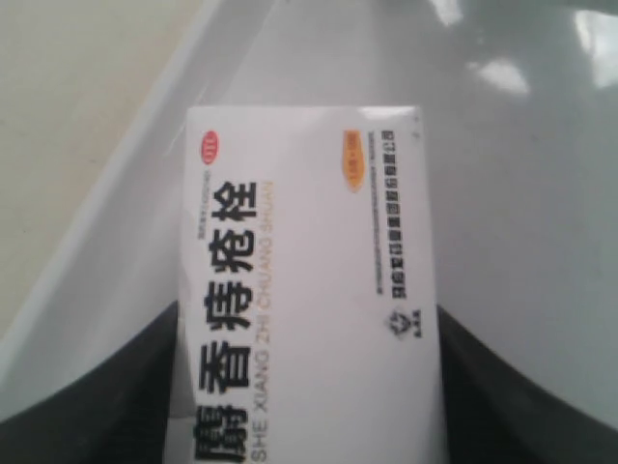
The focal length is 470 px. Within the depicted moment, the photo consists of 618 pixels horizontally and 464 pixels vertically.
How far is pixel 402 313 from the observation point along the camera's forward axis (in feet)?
0.313

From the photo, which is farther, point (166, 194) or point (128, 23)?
point (128, 23)

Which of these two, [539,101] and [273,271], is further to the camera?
[539,101]

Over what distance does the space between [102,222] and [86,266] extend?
0.044ft

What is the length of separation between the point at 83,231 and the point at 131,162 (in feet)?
0.082

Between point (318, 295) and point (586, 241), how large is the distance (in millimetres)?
87

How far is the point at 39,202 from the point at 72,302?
0.038m

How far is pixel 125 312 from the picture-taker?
139mm

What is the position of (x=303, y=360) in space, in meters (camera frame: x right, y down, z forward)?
(-0.001, 0.029, 0.093)

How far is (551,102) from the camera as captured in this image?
0.498ft

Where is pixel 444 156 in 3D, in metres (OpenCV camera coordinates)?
(0.043, -0.017, 0.148)

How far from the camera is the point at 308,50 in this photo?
165 mm

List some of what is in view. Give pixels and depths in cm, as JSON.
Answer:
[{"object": "medicine box", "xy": [309, 291], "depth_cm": 9.7}, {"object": "tray", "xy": [521, 193], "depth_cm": 14.2}]

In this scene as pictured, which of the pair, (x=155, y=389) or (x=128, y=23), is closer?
(x=155, y=389)

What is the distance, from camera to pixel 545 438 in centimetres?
6.5

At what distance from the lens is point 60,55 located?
173 millimetres

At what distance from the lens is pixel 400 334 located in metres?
0.094

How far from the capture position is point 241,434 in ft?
0.292
